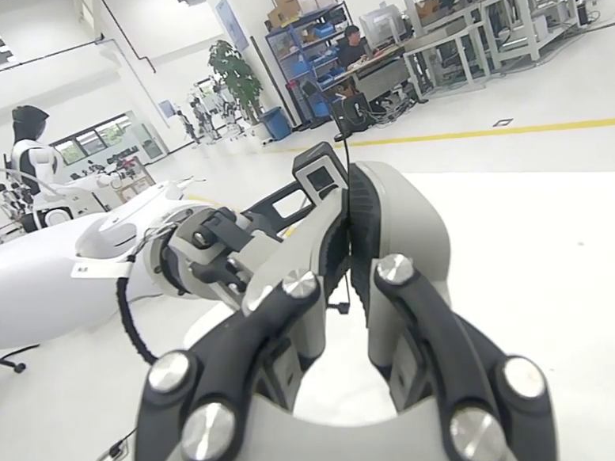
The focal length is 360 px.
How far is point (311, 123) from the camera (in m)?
5.650
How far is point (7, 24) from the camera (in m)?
6.228
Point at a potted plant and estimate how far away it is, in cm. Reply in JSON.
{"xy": [225, 59], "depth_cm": 592.3}
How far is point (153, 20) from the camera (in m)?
7.076
